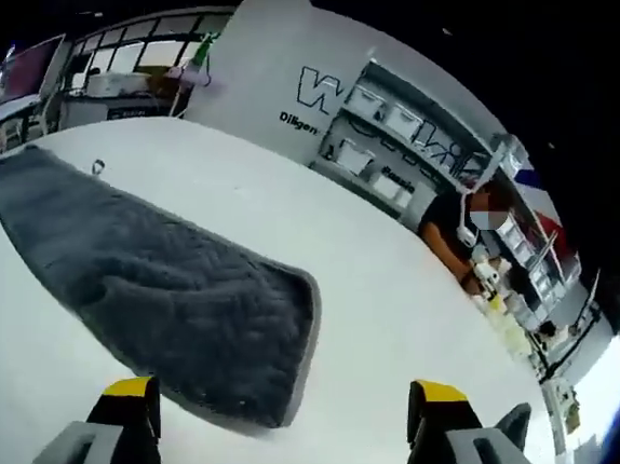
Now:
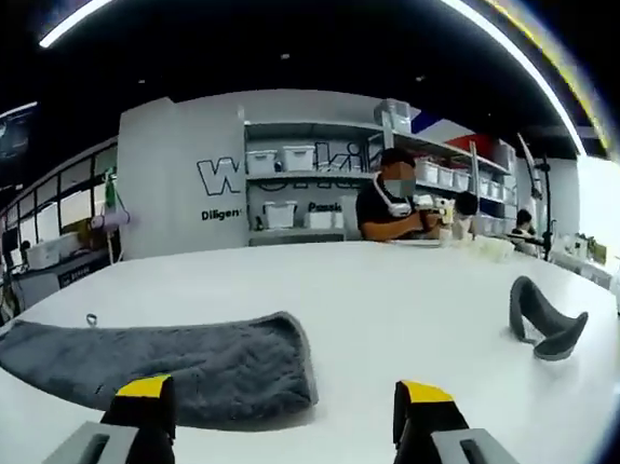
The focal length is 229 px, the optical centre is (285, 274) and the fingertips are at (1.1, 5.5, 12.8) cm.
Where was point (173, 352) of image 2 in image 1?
[158, 250]
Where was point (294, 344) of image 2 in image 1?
[300, 325]
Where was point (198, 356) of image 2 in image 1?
[181, 274]
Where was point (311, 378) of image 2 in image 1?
[299, 392]
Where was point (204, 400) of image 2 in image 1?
[163, 350]
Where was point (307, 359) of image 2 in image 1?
[306, 360]
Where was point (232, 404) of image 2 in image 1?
[192, 373]
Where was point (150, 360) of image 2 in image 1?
[129, 253]
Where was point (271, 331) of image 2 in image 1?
[283, 289]
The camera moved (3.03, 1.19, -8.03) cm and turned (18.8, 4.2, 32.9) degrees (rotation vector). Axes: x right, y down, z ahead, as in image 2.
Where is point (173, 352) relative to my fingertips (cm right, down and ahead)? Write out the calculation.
Match in image 1: (158, 250)
Lens distortion: too large to triangulate
Depth by eye ≈ 25.9 cm
Right of the camera ≈ -14.5 cm
Down from the camera ≈ 10.1 cm
From the fingertips = (right, down, depth) - fingertips = (-14.5, 10.1, 25.9) - (1.1, 5.5, 12.8) = (-15.6, 4.6, 13.1) cm
Would closing now pinch that exact spot? no
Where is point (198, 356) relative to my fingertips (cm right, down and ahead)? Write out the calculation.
Match in image 1: (181, 274)
Lens distortion: too large to triangulate
Depth by eye ≈ 24.5 cm
Right of the camera ≈ -10.3 cm
Down from the camera ≈ 9.7 cm
From the fingertips = (right, down, depth) - fingertips = (-10.3, 9.7, 24.5) - (1.1, 5.5, 12.8) = (-11.4, 4.2, 11.7) cm
Would closing now pinch that exact spot? no
